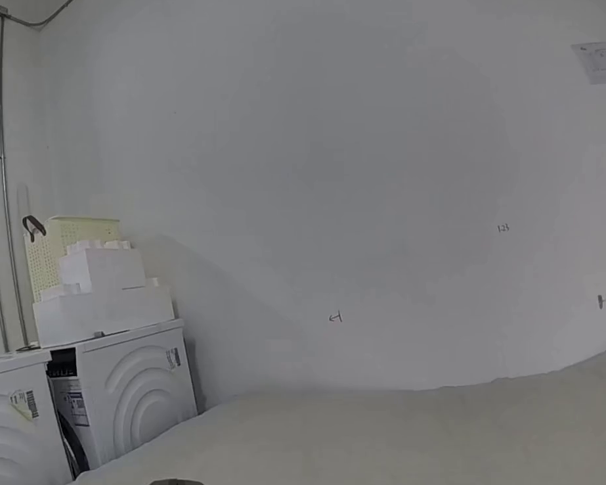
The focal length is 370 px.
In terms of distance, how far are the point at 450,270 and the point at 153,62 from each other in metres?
1.635

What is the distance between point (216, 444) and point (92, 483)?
0.341m

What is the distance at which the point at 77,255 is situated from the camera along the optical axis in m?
1.089

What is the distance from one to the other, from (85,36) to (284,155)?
163.6cm

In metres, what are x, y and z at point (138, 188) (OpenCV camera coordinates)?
(-0.774, -0.286, 1.682)

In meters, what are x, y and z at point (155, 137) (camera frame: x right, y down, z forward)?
(-0.664, -0.528, 1.662)

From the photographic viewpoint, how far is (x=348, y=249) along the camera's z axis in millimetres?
1367

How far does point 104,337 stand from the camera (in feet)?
3.306

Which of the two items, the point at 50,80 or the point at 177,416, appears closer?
the point at 177,416

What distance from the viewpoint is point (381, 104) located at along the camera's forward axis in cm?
135.4

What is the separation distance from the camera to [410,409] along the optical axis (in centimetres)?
96.9

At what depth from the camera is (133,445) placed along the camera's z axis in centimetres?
97.7

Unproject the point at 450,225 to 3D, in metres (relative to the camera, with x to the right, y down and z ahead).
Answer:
(0.512, -0.075, 1.261)

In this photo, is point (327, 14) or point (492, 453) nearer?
point (492, 453)

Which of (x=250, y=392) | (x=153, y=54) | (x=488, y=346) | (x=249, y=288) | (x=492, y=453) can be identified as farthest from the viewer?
(x=153, y=54)

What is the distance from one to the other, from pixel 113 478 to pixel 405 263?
111.2 cm

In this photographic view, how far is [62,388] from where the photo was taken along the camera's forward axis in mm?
865

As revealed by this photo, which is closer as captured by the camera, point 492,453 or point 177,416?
point 492,453

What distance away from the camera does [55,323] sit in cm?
92.7

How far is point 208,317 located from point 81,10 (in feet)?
7.277

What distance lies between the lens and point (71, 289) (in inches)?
40.24

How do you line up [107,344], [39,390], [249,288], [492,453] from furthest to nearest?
1. [249,288]
2. [107,344]
3. [39,390]
4. [492,453]

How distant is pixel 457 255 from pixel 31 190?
6.978ft
